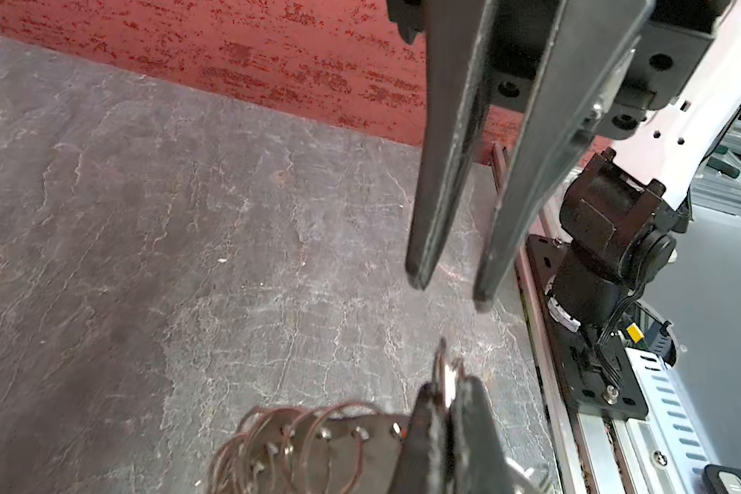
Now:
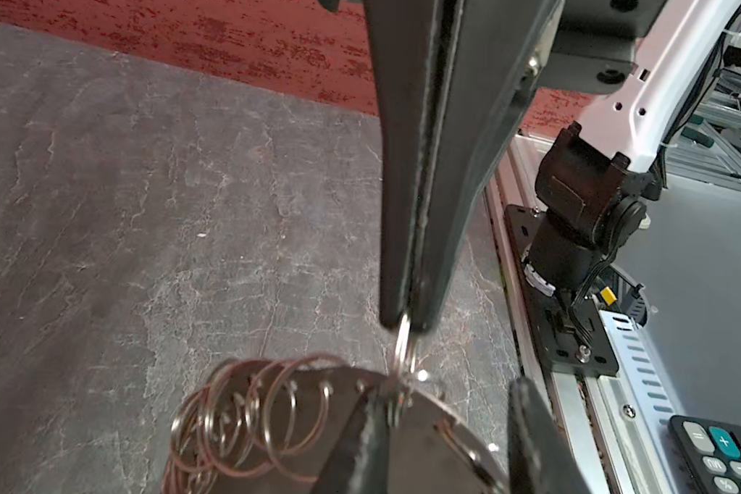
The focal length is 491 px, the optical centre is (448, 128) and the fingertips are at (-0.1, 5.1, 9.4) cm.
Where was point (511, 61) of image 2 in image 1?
[579, 100]
